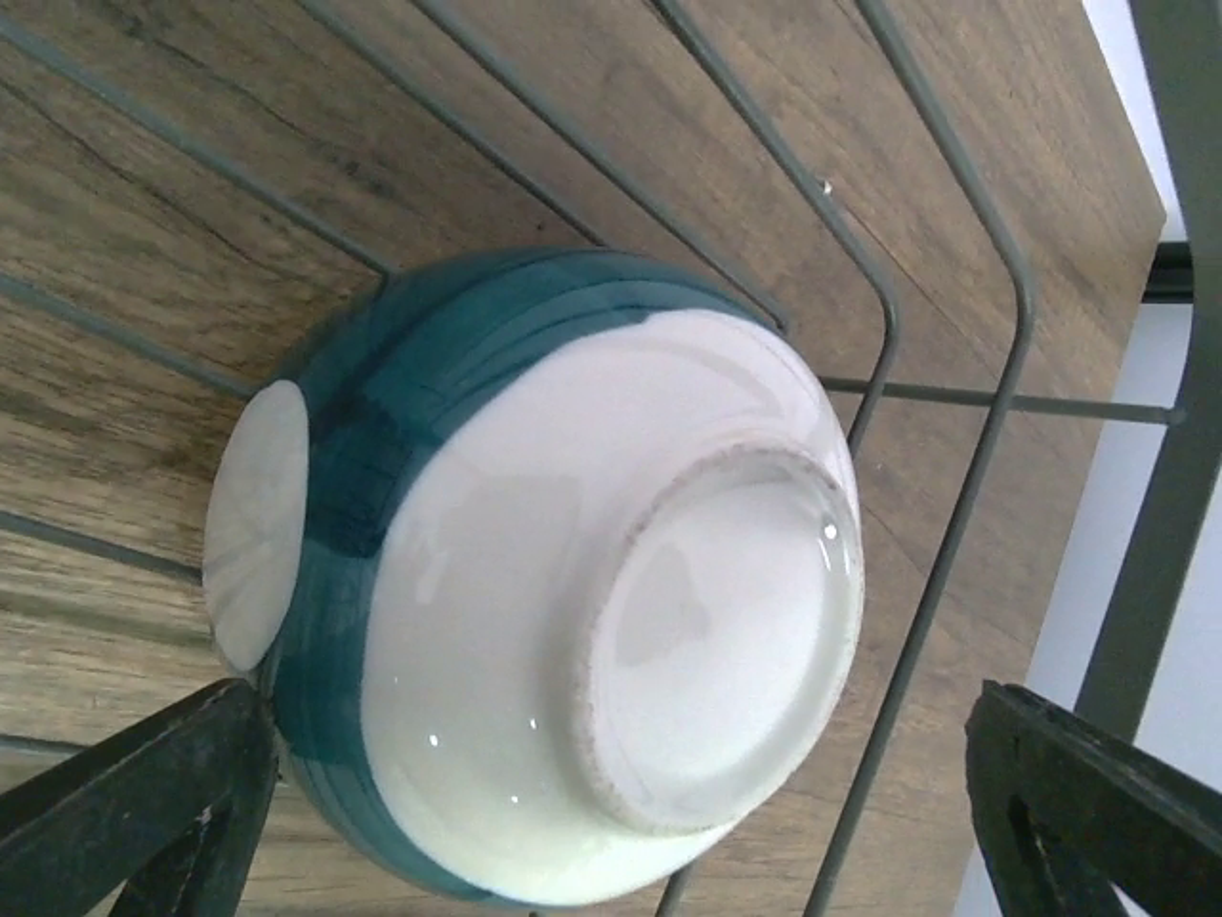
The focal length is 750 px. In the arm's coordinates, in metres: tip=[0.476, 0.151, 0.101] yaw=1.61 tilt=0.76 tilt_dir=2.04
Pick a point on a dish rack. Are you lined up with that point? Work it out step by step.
Dish rack: at (1180, 39)
Spot straight below the gripper: (619, 727)
Gap right in the image ≈ 0.074 m
Gap up in the image ≈ 0.091 m
Image right, in the arm's axes = (cos(yaw), sin(yaw)) = (cos(1.61), sin(1.61)) = (-0.039, 0.999)
Image up, in the arm's axes = (-sin(yaw), cos(yaw)) = (-0.999, -0.039)
Move = gap right * image right + gap up * image up = 0.074 * (-0.039, 0.999) + 0.091 * (-0.999, -0.039) = (-0.094, 0.070) m
Target = tip + move = (0.476, 0.151) + (-0.094, 0.070) = (0.382, 0.221) m
Distance to move = sqrt((-0.094)^2 + 0.070^2) = 0.117 m
Lined up (within 0.02 m)? 0.117 >= 0.02, so no
